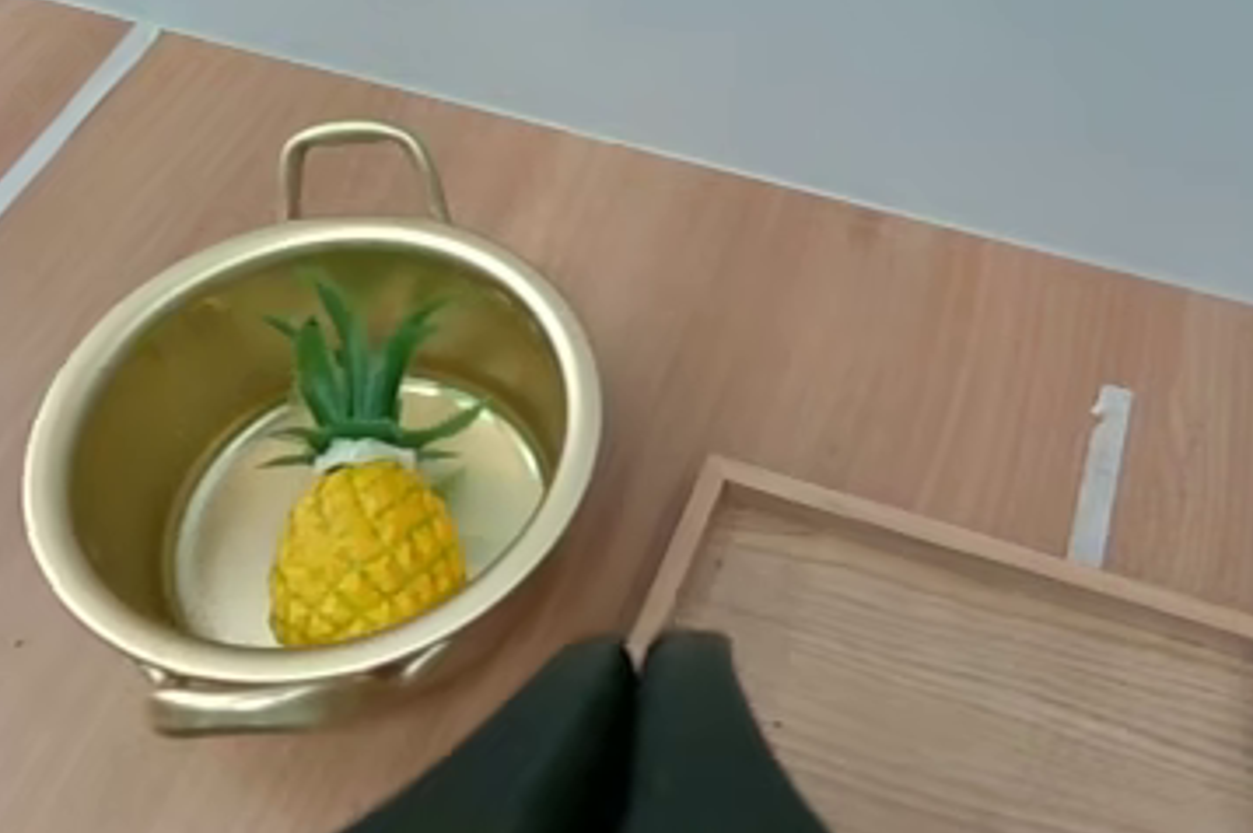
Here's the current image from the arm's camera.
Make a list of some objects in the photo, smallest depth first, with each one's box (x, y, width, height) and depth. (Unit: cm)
- yellow toy pineapple: [270, 280, 213, 368], 39.0 cm
- gold metal pot: [24, 122, 578, 613], 42.9 cm

